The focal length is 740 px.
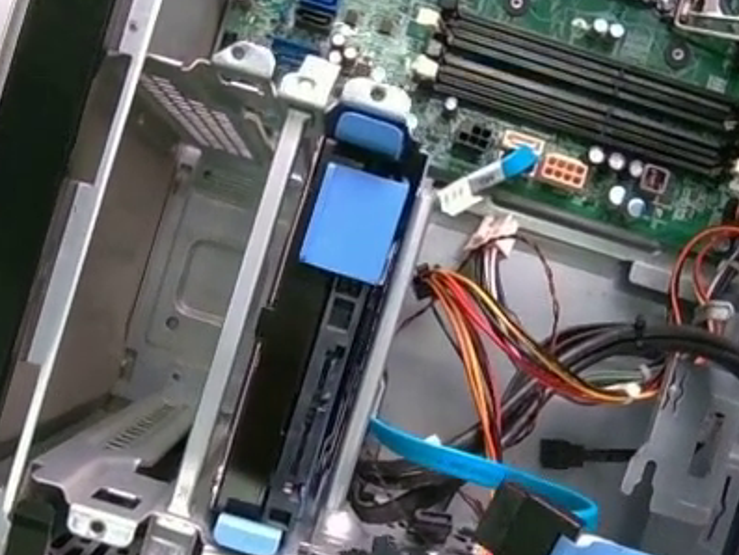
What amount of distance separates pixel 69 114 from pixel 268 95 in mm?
54

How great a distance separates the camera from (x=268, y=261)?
19.1 centimetres

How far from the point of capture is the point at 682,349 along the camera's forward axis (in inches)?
11.00

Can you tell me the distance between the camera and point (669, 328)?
282mm

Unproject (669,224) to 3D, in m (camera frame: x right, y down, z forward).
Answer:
(0.132, -0.023, 0.328)

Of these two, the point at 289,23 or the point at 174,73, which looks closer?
the point at 174,73

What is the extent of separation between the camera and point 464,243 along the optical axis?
33.5cm

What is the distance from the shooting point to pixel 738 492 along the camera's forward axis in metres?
0.333

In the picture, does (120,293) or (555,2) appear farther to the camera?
(555,2)

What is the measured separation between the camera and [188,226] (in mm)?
333

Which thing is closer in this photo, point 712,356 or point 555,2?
point 712,356

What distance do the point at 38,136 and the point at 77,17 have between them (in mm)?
28

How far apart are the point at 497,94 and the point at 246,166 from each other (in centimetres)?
11.4

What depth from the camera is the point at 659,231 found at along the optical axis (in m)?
0.328

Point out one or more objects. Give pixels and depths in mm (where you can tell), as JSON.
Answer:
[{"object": "disk", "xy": [339, 311], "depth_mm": 190}, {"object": "thin blue cable", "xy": [460, 462]}]

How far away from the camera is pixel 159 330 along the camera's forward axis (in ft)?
1.088

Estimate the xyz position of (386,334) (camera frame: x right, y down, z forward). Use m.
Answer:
(0.004, 0.015, 0.194)

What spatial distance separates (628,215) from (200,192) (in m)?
0.189
